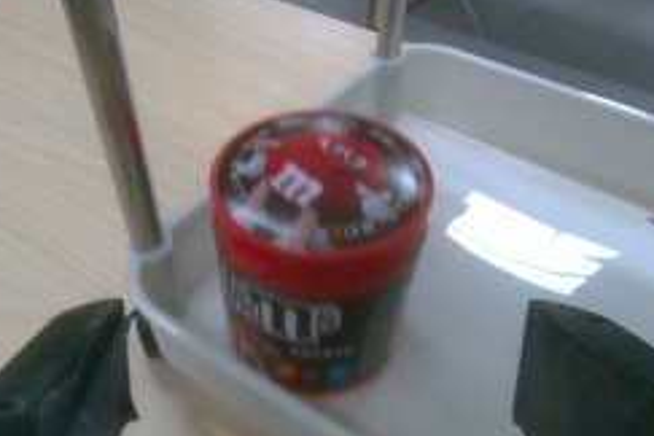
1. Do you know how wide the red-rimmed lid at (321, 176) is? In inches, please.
Around 2.6 in, I'd say.
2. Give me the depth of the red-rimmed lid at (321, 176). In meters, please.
Looks like 0.180 m.
